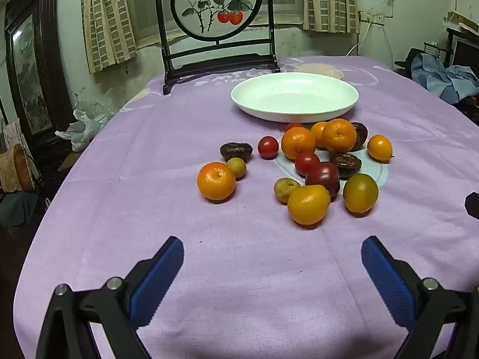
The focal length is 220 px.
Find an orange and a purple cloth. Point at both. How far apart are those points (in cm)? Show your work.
Orange: pixel (217, 179), depth ≈ 22.8 cm
Purple cloth: pixel (272, 316), depth ≈ 14.1 cm
Difference across the image ≈ 11.7 cm
Depth difference = 22.8 − 14.1 = 8.7 cm
Total distance = √(difference across the image² + depth difference²) = √(11.7² + 8.7²) = 14.6 cm
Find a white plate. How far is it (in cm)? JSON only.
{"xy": [280, 97], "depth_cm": 45.7}
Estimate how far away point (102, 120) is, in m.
1.018
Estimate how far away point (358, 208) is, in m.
0.204
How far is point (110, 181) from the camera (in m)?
0.271
